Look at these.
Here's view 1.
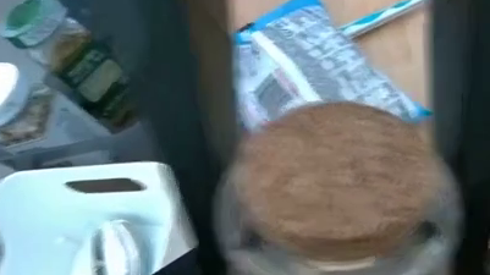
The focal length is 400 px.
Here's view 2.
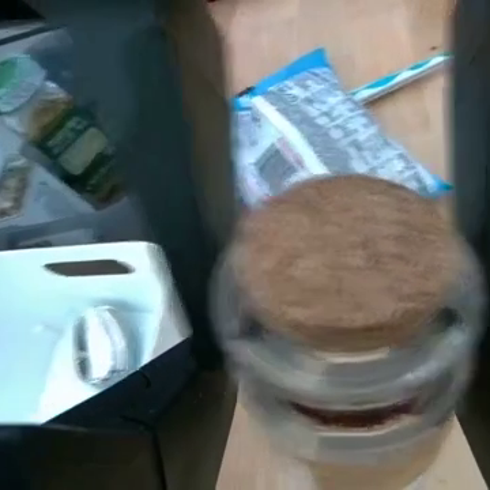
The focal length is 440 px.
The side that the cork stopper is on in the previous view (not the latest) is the right.
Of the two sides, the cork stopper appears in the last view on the right.
